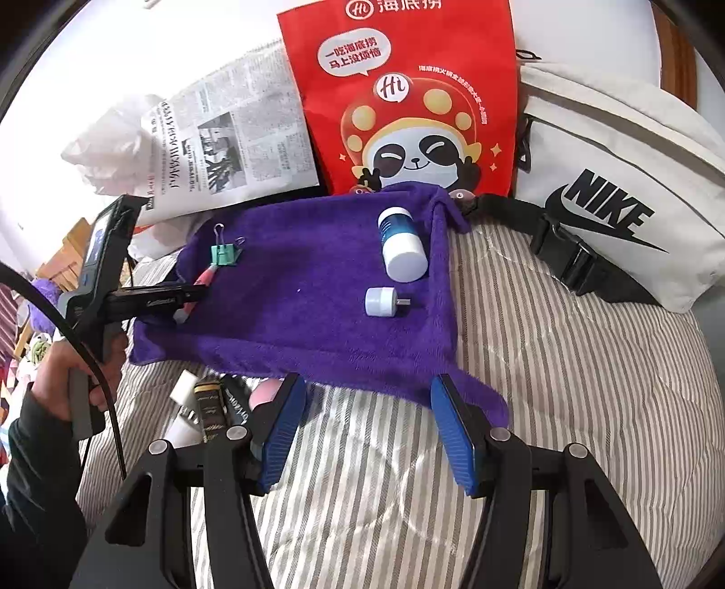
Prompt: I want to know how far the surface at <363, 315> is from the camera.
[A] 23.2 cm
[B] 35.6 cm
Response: A

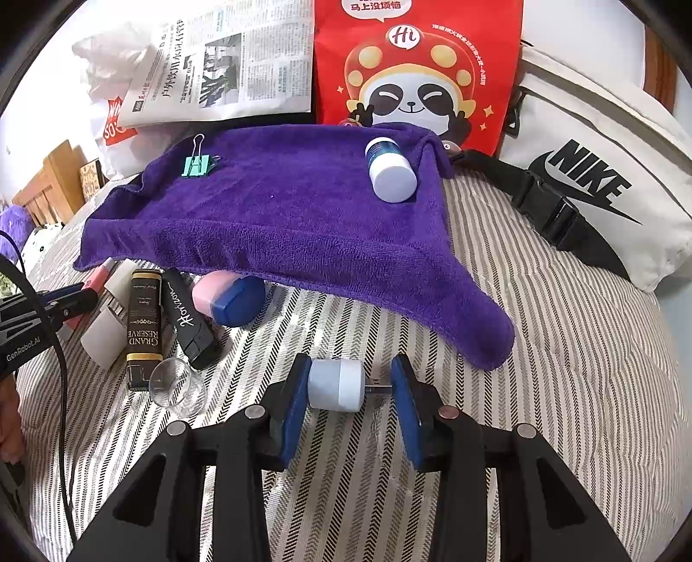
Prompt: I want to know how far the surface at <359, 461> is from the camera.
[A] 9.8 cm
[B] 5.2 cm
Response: A

